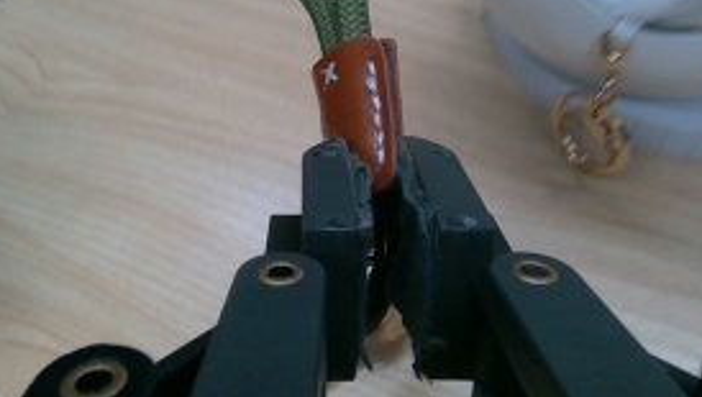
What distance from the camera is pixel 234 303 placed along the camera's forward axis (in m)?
0.066

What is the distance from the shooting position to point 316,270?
73 millimetres

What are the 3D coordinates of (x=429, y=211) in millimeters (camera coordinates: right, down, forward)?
(12, 2, 85)

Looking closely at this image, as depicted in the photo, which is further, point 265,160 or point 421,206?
point 265,160

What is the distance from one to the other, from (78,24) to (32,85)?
0.153 feet

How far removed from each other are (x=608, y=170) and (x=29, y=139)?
0.260 meters

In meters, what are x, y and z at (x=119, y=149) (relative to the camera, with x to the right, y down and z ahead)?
(-0.108, -0.023, 0.253)

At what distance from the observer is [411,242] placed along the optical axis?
88 mm

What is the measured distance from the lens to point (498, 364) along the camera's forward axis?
0.252ft

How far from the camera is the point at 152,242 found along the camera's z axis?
0.225m

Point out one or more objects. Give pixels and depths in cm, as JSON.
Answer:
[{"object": "key strap", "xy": [352, 60], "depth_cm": 10.2}]

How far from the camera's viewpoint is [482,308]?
0.259 feet

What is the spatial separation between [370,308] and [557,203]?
0.124 metres

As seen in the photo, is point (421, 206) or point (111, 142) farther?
point (111, 142)

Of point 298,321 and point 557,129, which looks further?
point 557,129

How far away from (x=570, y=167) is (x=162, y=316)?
161mm

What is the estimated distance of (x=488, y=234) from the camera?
0.258 ft

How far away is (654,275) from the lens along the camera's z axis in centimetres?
18.4
